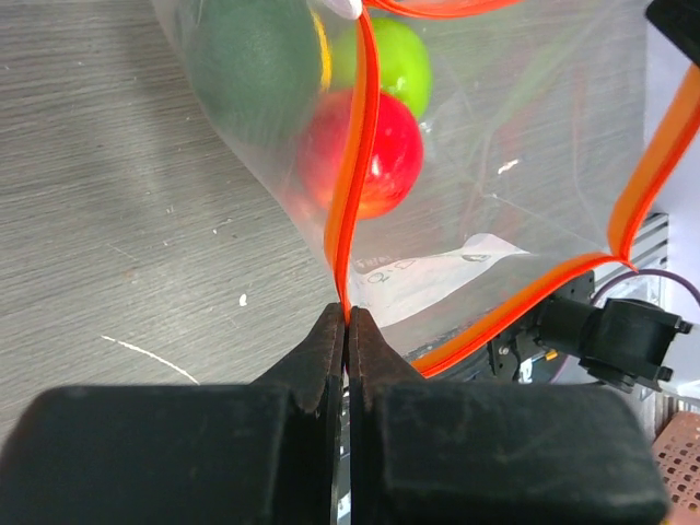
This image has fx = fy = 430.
### Estimate depth: the surface at 31,104.
roughly 9.5 inches

### the depth at the surface at 478,101?
roughly 16.4 inches

### The surface at 131,231 — depth?
roughly 11.1 inches

### How far back from the lens is the surface at 601,288?
roughly 23.2 inches

### Estimate the true distance between the surface at 31,104 and the surface at 255,86.
roughly 5.3 inches

### So how far away from us is the surface at 177,361 in this picture?
roughly 12.3 inches

### At what distance from the camera does the surface at 149,37 appear?
roughly 10.5 inches

### How long would a straight line from the surface at 131,231 to the surface at 478,101 be?
roughly 13.0 inches

